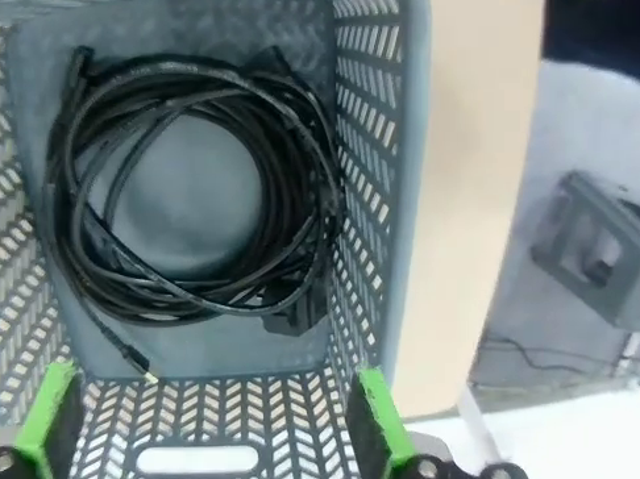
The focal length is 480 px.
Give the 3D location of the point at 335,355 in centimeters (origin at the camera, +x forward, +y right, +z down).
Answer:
(33.4, 1.1, 8.3)

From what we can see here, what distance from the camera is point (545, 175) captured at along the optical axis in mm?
1291

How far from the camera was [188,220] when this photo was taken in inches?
11.95

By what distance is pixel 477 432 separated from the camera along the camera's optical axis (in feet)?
2.76

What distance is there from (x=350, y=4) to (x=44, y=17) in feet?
0.58

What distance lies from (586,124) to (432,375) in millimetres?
1162

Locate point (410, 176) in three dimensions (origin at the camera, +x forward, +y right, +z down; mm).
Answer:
(179, 34, -24)

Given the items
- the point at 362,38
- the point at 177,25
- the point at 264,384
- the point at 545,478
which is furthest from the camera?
the point at 545,478

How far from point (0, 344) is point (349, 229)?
216 mm

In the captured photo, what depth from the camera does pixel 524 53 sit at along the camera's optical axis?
0.929 ft

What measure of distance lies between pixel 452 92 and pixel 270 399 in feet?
0.84

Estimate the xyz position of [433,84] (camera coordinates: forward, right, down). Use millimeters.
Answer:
(287, 73, -97)

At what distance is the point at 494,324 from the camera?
1521mm

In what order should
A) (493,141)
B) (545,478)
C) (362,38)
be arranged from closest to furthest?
(362,38) → (493,141) → (545,478)

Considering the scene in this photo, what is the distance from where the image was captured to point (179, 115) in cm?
25.1

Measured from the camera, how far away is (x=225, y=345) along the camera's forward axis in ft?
1.16

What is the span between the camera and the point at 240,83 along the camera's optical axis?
0.762ft

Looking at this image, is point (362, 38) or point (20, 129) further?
point (20, 129)

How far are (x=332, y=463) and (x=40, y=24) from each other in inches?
13.26

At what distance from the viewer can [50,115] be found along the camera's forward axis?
25.5 centimetres

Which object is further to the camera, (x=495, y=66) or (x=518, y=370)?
(x=518, y=370)

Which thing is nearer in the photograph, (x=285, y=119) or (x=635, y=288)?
(x=285, y=119)

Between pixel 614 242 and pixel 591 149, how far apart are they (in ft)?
1.16
